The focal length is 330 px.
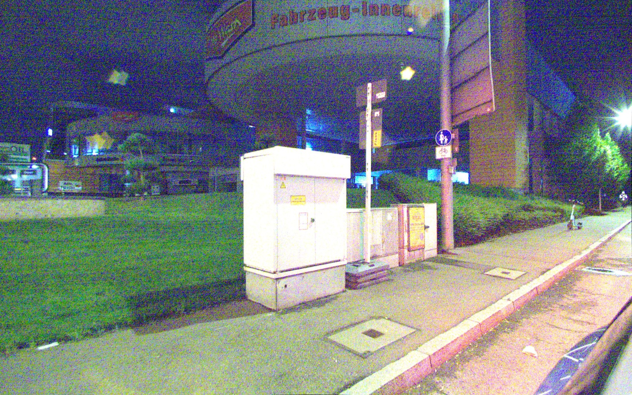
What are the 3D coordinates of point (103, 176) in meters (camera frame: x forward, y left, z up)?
(56.90, 36.34, 2.83)

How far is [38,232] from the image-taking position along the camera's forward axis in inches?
209

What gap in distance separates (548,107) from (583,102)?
8387 mm

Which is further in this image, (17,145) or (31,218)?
(17,145)

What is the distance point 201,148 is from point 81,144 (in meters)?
18.5

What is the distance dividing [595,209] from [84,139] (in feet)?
205

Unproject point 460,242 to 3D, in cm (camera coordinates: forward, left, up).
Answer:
(896, -406, -128)

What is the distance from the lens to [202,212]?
935cm

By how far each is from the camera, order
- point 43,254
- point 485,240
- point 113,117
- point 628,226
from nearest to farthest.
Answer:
point 43,254, point 485,240, point 628,226, point 113,117

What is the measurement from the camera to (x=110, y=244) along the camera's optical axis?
5390mm

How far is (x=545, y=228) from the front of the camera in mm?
13369

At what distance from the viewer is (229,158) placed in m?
52.6

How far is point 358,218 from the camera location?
5.51 m

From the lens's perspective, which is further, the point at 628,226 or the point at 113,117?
the point at 113,117

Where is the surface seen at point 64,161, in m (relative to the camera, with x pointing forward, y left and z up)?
(53.35, 40.35, 5.12)

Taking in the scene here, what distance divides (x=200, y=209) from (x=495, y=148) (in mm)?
23177

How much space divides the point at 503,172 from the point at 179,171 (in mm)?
58529

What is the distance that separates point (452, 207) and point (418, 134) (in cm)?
4636

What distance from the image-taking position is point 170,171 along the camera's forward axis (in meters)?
64.8

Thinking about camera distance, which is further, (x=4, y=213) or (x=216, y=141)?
(x=216, y=141)

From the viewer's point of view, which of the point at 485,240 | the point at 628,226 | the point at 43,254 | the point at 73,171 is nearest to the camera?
the point at 43,254

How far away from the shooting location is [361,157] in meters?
52.6

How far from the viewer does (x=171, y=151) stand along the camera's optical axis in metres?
48.3
